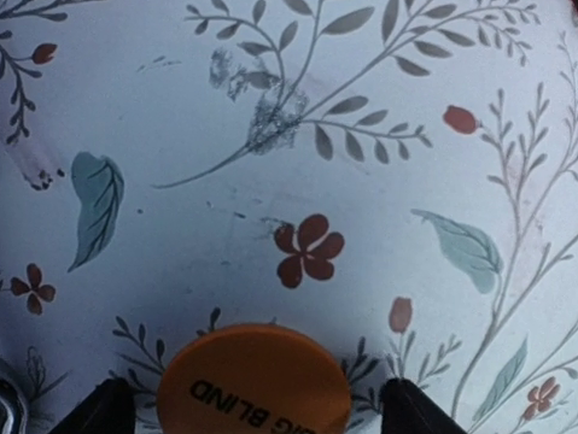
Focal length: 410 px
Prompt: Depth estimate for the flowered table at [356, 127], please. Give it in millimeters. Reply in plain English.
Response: From where the picture was taken, the flowered table at [356, 127] is about 89mm away.

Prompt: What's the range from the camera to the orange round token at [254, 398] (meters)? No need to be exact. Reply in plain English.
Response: The range from the camera to the orange round token at [254, 398] is 0.09m.

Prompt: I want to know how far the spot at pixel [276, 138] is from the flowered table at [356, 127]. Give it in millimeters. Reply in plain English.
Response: From the spot at pixel [276, 138] to the flowered table at [356, 127] it is 18mm.

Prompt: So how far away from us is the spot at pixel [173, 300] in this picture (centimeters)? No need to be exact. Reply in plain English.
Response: The spot at pixel [173, 300] lies at roughly 9cm from the camera.

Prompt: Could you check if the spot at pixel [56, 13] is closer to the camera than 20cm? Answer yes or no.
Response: yes

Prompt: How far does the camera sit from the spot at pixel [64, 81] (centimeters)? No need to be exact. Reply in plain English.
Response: The range from the camera to the spot at pixel [64, 81] is 8cm.

